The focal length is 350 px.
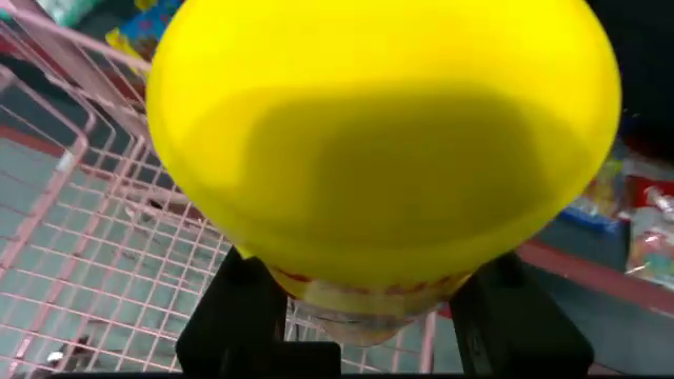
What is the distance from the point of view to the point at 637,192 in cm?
53.8

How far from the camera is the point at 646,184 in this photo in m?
0.537

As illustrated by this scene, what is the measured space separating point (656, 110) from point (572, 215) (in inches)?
10.68

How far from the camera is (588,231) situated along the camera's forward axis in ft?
1.719

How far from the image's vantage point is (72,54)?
0.300 metres

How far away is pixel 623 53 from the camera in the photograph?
0.523 metres

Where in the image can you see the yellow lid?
[384, 137]

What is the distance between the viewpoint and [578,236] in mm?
519

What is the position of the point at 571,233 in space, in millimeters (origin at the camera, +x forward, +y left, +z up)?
(518, -354, -55)

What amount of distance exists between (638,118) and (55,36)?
838 millimetres

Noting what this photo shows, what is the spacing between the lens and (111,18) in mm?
541

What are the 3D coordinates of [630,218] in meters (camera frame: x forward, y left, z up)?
(0.539, -0.461, -0.034)

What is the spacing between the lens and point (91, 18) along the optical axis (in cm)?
53.6
